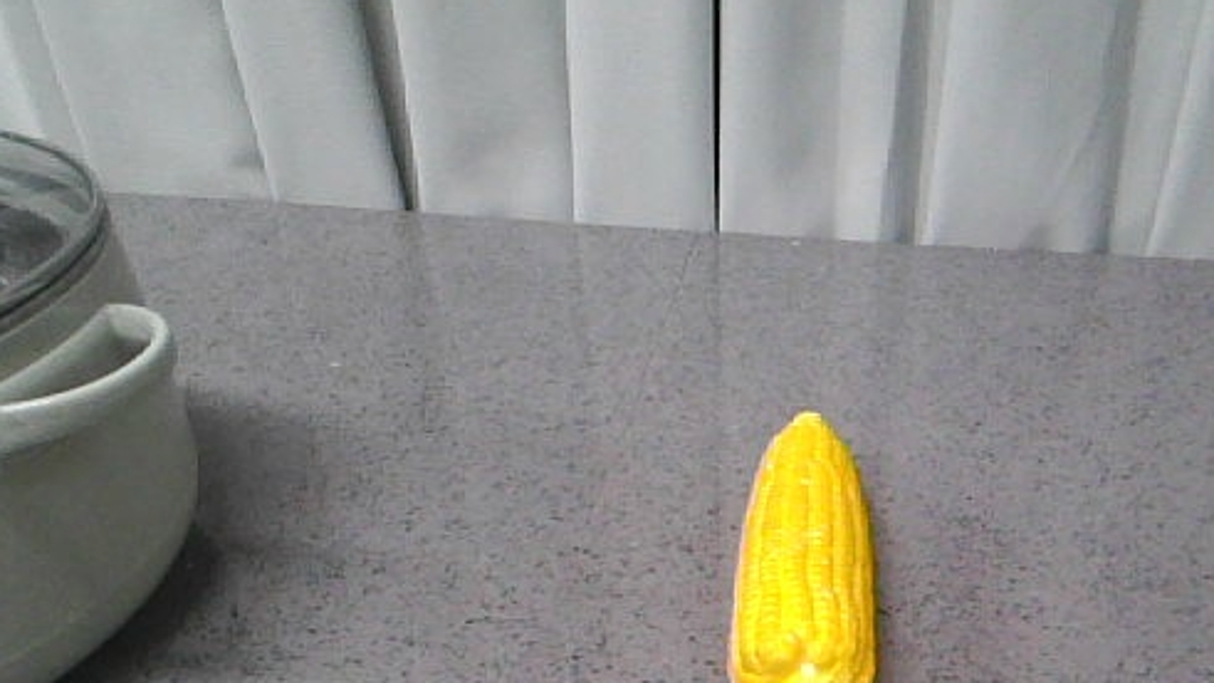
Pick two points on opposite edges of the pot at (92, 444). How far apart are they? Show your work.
Actual size ≈ 16.3 cm
Opposite edges: (93, 179), (93, 647)
Apparent size = 647 − 179 = 468 px
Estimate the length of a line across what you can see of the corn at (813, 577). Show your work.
Actual size ≈ 4.6 cm
Opposite edges: (738, 577), (871, 577)
Apparent size = 871 − 738 = 133 px
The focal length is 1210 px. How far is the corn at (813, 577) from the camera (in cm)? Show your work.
Depth = focal length × actual size / apparent size = 1210 × 4.6 / 133 = 41.8 cm
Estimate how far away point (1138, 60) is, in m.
0.683
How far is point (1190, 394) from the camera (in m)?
0.613
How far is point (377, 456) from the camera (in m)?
0.546
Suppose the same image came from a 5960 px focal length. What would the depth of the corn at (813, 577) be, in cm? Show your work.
Depth = focal length × actual size / apparent size = 5960 × 4.6 / 133 = 206.1 cm
